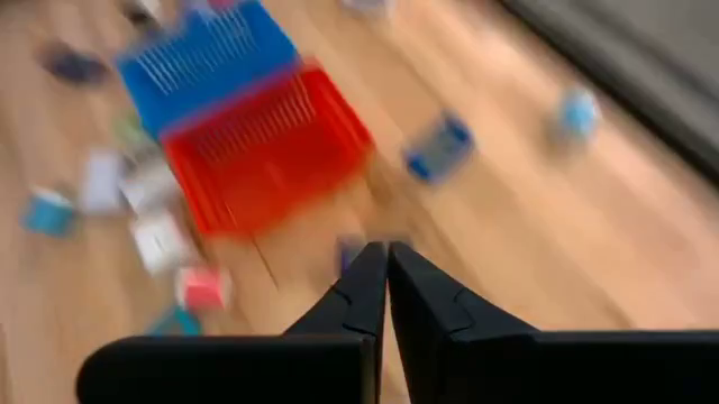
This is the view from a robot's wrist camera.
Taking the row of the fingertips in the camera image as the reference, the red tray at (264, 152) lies above it.
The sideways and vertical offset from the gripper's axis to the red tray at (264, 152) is 0.101 m left and 0.027 m down.
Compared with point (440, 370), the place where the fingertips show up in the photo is higher.
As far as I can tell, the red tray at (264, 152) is 0.355 m from the camera.
